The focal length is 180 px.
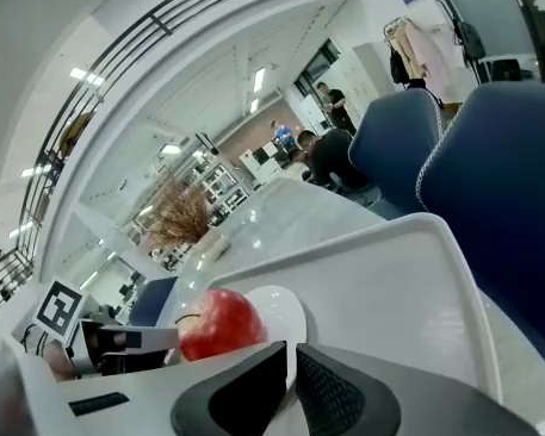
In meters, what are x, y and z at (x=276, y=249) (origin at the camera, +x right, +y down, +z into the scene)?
(0.006, 0.061, 0.348)

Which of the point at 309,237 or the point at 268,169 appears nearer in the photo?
the point at 309,237

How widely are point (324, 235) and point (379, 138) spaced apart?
1.435ft

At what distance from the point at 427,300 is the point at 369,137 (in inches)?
23.85

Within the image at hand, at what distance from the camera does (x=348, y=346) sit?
0.366ft

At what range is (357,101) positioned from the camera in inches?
131.01

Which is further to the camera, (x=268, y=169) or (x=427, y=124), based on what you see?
(x=268, y=169)

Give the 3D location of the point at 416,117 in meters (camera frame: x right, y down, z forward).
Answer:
(0.334, -0.263, 0.348)

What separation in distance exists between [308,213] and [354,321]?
0.27 m

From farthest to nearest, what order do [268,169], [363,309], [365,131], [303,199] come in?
[268,169], [365,131], [303,199], [363,309]

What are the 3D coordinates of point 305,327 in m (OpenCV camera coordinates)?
(0.031, 0.104, 0.151)

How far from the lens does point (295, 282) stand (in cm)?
21.2

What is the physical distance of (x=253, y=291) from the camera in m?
0.24

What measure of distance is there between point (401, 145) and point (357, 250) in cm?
41.9

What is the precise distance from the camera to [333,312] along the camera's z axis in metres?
0.15

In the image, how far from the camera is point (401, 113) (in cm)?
39.7

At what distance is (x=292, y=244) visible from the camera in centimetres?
31.9

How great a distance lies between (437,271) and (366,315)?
0.227ft

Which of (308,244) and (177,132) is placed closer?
(308,244)

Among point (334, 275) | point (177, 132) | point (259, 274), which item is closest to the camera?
point (334, 275)

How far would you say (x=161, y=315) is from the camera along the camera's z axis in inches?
21.24

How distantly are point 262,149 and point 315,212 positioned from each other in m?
5.65

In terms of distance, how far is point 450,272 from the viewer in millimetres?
96
